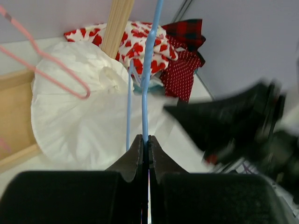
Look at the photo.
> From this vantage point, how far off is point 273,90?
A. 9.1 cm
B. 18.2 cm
B.
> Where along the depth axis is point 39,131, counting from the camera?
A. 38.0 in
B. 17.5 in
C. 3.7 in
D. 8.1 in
B.
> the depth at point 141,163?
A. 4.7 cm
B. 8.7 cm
B.
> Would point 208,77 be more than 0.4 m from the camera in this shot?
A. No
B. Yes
B.
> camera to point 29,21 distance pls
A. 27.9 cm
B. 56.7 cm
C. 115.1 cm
B.
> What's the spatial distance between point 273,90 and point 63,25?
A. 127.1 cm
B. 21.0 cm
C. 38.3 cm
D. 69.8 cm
D.
